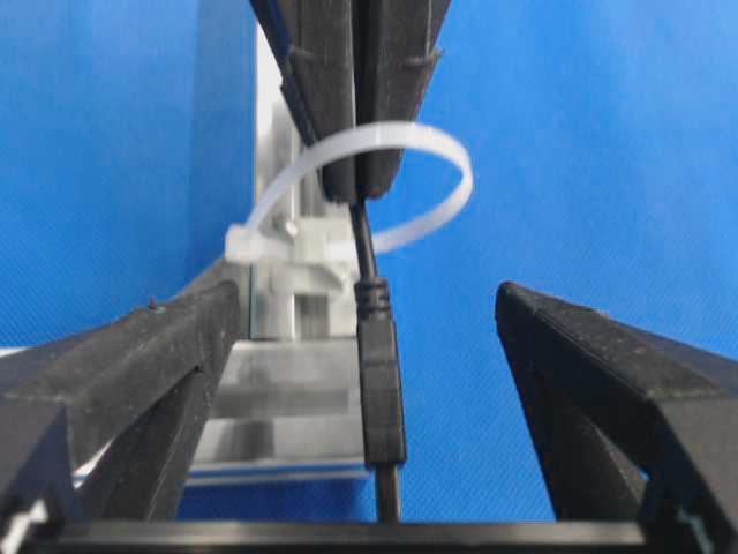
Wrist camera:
The spot at pixel (451, 189) further away than the spot at pixel (257, 314)? Answer yes or no. -> Yes
Need depth of the spot at pixel (162, 382) from the camera. -> Roughly 11.2 centimeters
For the spot at pixel (507, 242) and the spot at pixel (224, 290), which is farther from the camera? -> The spot at pixel (507, 242)
What's the depth to the spot at pixel (151, 233)? -> Roughly 21.4 centimeters
Could you estimate how far the spot at pixel (166, 118) is from the camera? -> Roughly 23.0 centimeters
Quick check: how far is the spot at pixel (451, 189) from the spot at pixel (151, 233)? -> Roughly 9.0 centimeters
